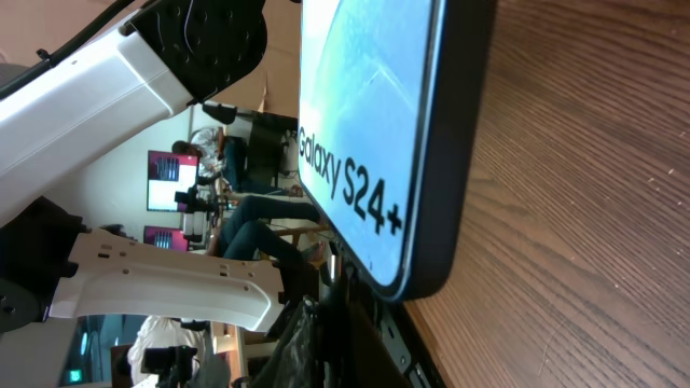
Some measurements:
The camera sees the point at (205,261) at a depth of 14 in.
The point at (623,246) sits 9 in from the camera.
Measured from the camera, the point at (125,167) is 140 in away.
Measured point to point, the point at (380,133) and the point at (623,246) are 10 in apart.
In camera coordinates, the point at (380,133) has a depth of 2 in.
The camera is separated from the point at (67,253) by 11 in.
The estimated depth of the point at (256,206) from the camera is 89 in.
